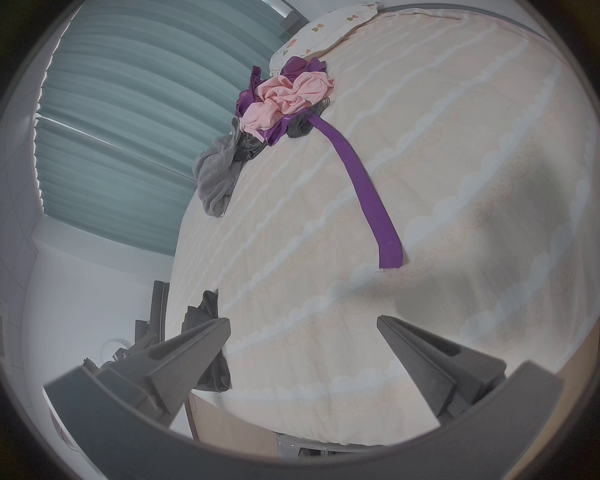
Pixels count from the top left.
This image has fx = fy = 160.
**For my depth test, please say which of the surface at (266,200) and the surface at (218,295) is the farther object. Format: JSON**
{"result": "surface at (218,295)"}

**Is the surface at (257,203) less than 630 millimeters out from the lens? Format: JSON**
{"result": true}

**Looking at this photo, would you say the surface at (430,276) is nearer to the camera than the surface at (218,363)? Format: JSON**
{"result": true}

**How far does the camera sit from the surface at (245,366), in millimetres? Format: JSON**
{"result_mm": 195}

